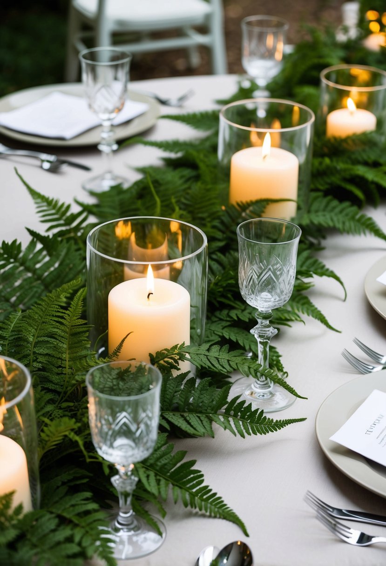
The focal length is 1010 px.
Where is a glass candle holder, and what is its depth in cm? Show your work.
Location: (145, 288)
Edge pixels: (134, 359), (156, 217)
Span in the image = sqrt((156 - 134)**2 + (359 - 217)**2) = 144 px
Real span ~ 13.2 cm
Depth = focal length * real span / span in the image = 1010 * 13.2 / 144 = 92.6 cm
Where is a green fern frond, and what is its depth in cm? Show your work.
Location: (181, 482)
Edge pixels: (146, 458), (247, 533)
Span in the image = sqrt((247 - 146)**2 + (533 - 458)**2) = 126 px
Real span ~ 10.1 cm
Depth = focal length * real span / span in the image = 1010 * 10.1 / 126 = 81.0 cm
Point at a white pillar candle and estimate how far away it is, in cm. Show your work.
Location: (147, 317)
Edge pixels: (108, 333), (189, 301)
Span in the image = sqrt((189 - 108)**2 + (333 - 301)**2) = 87 px
Real span ~ 7.9 cm
Depth = focal length * real span / span in the image = 1010 * 7.9 / 87 = 91.7 cm
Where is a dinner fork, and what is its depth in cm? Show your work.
Location: (171, 99)
Edge pixels: (141, 92), (192, 96)
Span in the image = sqrt((192 - 141)**2 + (96 - 92)**2) = 51 px
Real span ~ 8.4 cm
Depth = focal length * real span / span in the image = 1010 * 8.4 / 51 = 166.4 cm
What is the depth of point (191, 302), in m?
0.94
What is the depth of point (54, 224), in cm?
116.1
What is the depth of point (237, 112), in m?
1.28
